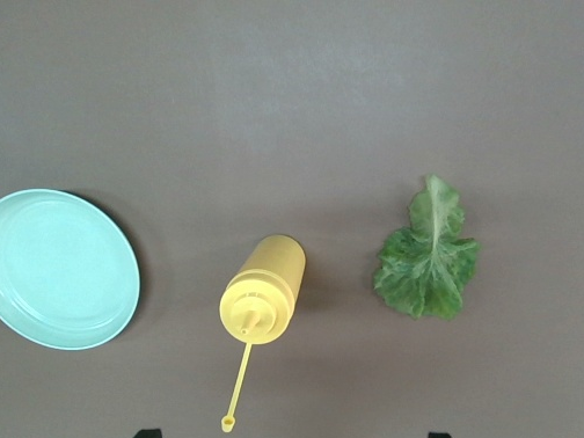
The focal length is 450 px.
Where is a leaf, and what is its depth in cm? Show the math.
Location: (428, 265)
Edges: (404, 312), (458, 204)
Size in pixels = sqrt((458 - 404)^2 + (312 - 204)^2) = 121 px
Real size: about 14.2 cm
Distance from the camera = focal length * real size / size in pixels = 450 * 14.2 / 121 = 52.8 cm
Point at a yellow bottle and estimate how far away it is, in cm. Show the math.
Location: (258, 300)
Edges: (221, 314), (271, 341)
Size in pixels = sqrt((271 - 221)^2 + (341 - 314)^2) = 57 px
Real size: about 4.9 cm
Distance from the camera = focal length * real size / size in pixels = 450 * 4.9 / 57 = 38.7 cm
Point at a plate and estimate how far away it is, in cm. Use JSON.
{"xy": [55, 267], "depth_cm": 54.6}
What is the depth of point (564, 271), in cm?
53.8
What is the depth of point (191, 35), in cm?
46.7
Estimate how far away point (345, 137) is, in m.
0.49
